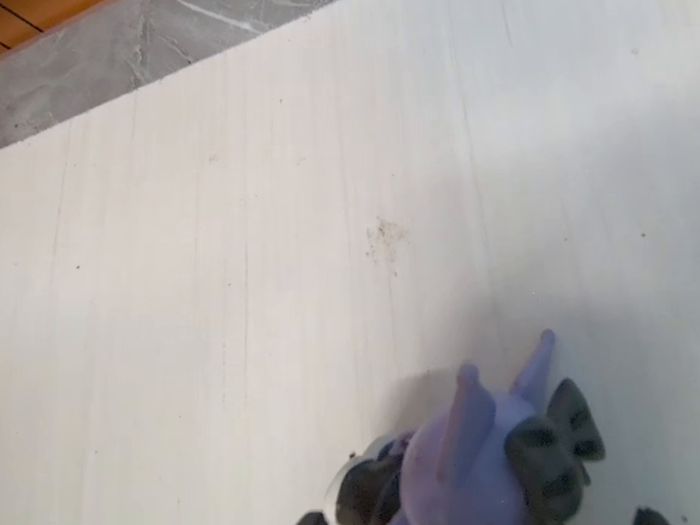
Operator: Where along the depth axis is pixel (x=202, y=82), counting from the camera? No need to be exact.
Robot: About 8 inches.
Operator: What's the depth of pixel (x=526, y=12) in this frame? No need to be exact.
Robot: About 6 inches.
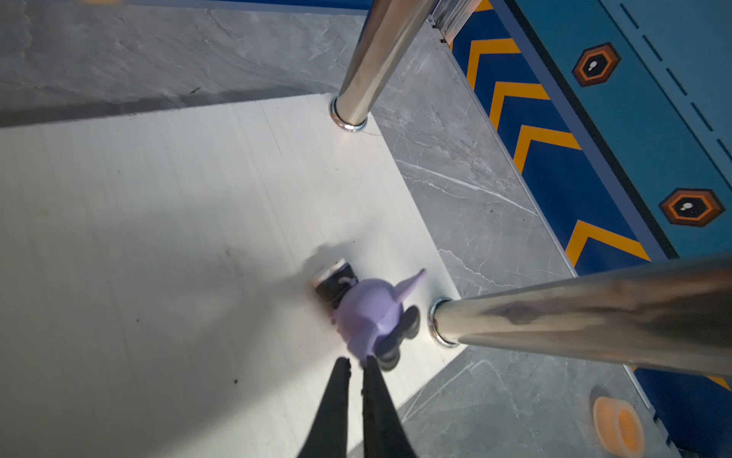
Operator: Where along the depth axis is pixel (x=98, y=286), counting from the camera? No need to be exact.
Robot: About 4 inches.
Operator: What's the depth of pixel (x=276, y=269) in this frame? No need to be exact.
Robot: About 6 inches.
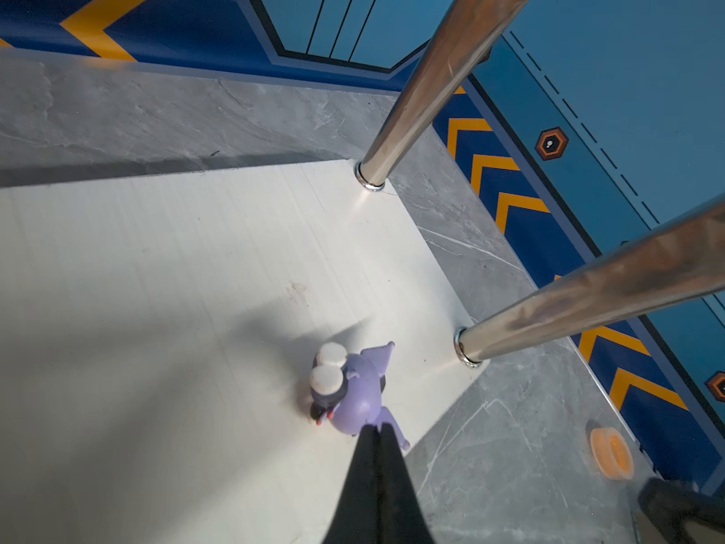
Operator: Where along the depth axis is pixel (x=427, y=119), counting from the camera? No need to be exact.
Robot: About 9 inches.
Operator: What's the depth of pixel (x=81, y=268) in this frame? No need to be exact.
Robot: About 6 inches.
